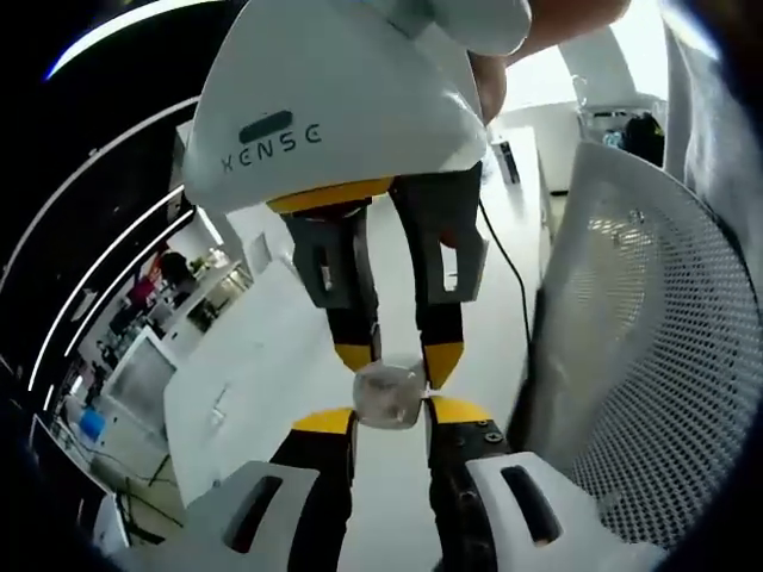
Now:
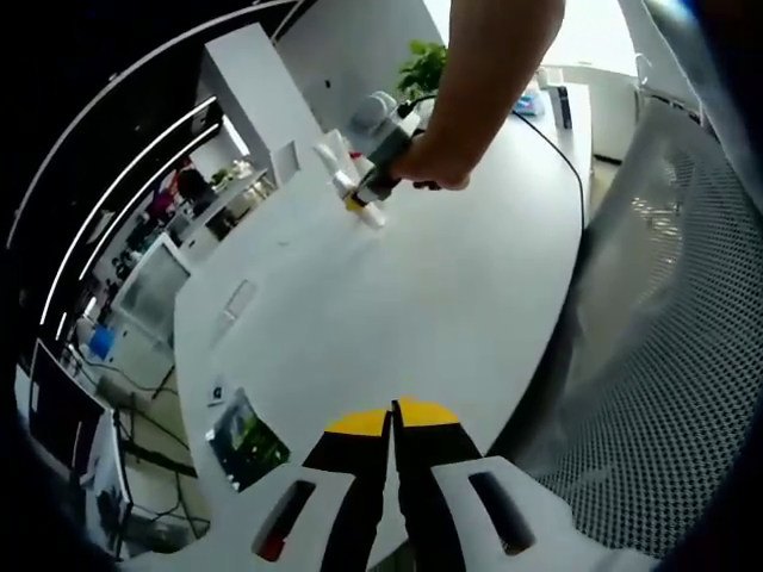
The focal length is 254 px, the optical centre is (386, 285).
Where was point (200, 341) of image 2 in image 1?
[193, 437]
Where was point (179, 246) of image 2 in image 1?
[162, 337]
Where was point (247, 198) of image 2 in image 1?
[225, 288]
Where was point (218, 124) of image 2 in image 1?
[192, 211]
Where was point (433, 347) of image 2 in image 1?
[404, 436]
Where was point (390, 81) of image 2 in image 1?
hidden
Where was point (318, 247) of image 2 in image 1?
[293, 347]
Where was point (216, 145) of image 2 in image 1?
[191, 233]
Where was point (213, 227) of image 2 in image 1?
[195, 317]
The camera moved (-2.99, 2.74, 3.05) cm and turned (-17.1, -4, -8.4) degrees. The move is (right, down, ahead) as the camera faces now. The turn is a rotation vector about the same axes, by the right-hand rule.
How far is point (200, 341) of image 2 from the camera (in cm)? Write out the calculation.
Match in image 1: (193, 437)
Lens distortion: too large to triangulate
Depth ≈ 46.7 cm
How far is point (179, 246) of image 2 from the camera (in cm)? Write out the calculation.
Match in image 1: (162, 337)
Lens distortion: too large to triangulate
Depth ≈ 169.9 cm
